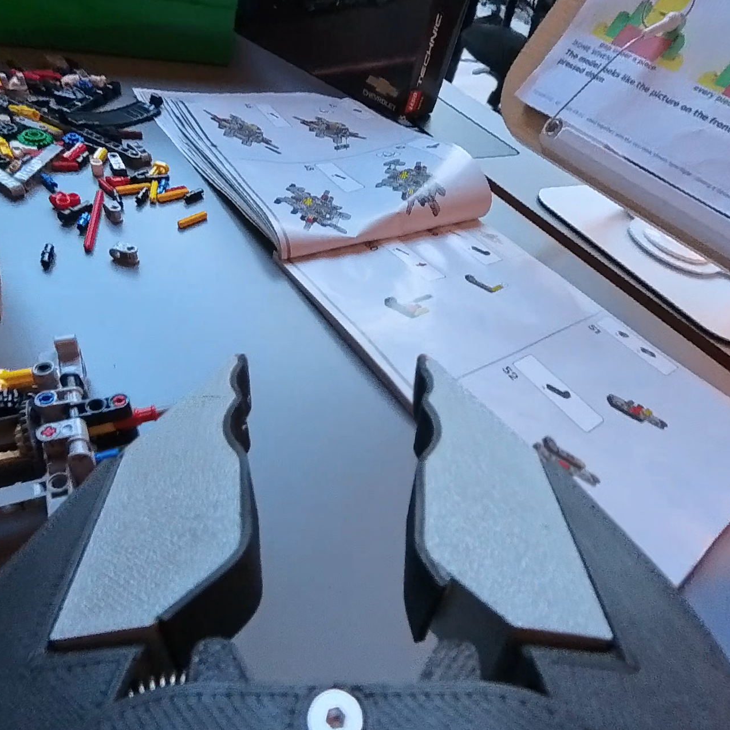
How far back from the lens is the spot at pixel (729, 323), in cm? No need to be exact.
~38 cm
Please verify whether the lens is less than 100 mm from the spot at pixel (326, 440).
no
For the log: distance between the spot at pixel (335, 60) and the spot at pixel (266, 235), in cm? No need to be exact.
~35 cm
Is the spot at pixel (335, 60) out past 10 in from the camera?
yes
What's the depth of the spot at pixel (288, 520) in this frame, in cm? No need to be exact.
~18 cm
